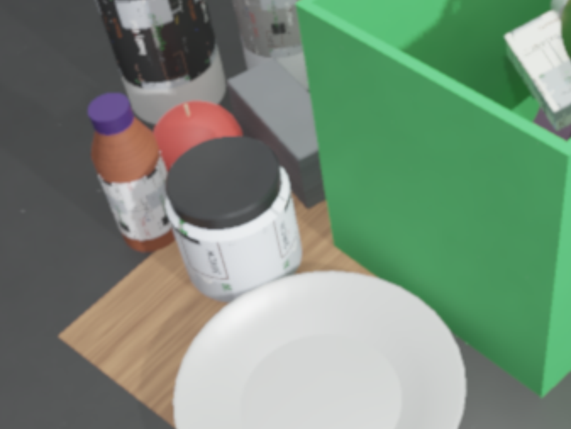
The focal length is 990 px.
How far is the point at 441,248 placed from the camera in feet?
2.09

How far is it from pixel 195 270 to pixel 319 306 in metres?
0.09

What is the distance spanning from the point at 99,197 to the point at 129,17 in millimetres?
148

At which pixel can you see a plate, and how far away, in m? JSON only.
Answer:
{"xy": [319, 395], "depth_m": 0.669}

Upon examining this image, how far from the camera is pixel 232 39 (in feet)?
3.14

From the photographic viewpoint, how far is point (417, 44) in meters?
0.70

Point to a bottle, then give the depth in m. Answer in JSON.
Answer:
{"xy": [131, 173], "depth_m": 0.726}

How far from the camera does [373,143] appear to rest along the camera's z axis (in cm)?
62.8

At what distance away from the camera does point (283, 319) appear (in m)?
0.71

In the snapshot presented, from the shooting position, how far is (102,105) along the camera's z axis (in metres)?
0.71

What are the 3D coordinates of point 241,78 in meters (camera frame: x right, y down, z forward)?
(-0.036, -0.110, 0.827)

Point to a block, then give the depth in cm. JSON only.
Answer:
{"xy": [280, 124], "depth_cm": 78.2}

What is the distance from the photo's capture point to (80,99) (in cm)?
93.1

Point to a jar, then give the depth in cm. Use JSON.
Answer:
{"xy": [232, 216], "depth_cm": 67.1}

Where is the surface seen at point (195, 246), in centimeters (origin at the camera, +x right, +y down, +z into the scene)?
(-6.3, 2.3, 69.5)

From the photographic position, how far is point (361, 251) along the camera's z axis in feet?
2.40
